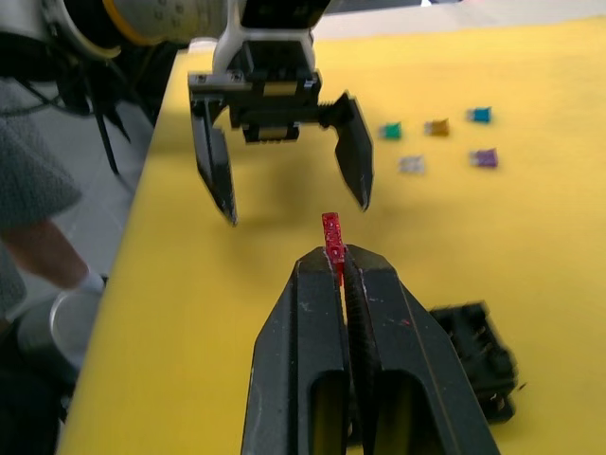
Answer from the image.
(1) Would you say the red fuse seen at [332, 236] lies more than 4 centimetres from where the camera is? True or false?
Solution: True.
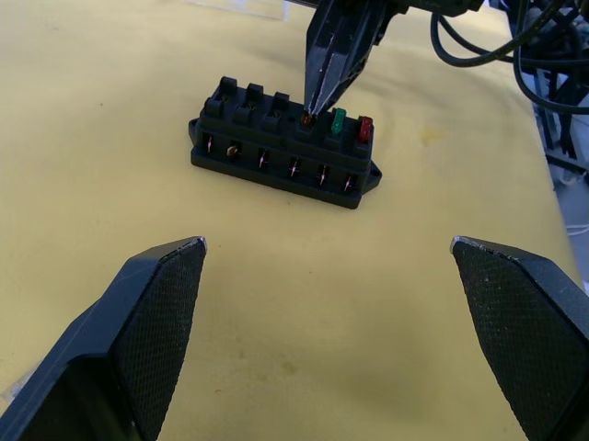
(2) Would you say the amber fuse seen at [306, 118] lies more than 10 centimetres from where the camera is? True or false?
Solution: True.
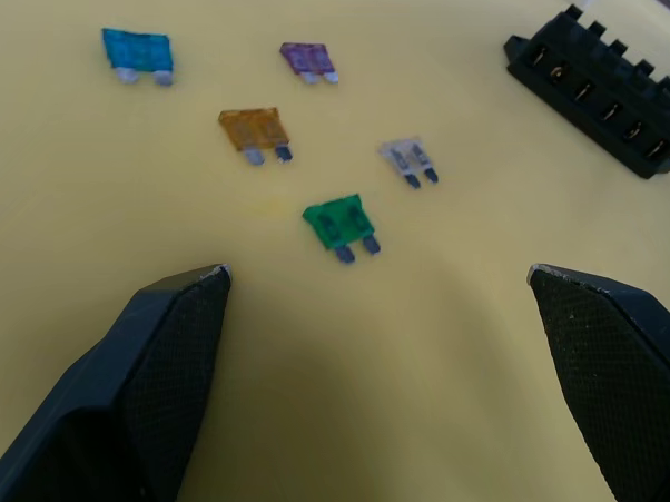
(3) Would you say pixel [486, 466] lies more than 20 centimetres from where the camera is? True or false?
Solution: False.
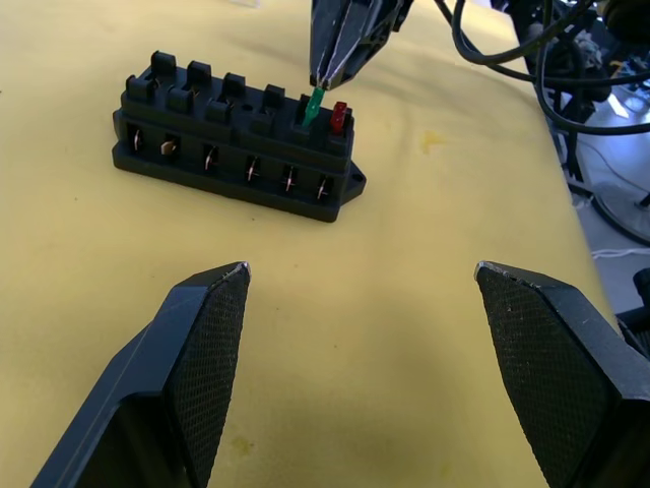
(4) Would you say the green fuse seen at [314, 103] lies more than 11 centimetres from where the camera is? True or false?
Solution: True.
